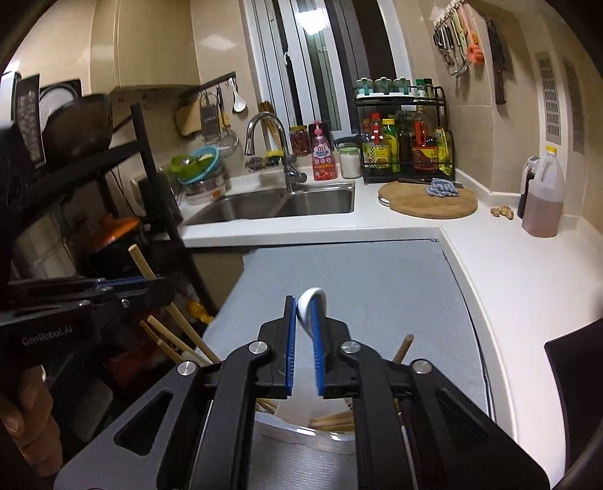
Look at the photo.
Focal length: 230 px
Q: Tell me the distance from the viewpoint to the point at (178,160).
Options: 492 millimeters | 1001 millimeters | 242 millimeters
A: 1001 millimeters
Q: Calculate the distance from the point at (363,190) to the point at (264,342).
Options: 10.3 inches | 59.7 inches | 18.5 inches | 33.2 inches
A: 33.2 inches
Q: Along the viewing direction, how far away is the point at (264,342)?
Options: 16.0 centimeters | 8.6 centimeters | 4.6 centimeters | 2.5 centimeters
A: 8.6 centimeters
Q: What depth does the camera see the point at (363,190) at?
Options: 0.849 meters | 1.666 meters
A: 0.849 meters
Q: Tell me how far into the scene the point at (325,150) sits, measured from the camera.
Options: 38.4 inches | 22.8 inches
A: 38.4 inches
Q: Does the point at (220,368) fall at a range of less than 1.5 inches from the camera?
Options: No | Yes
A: No
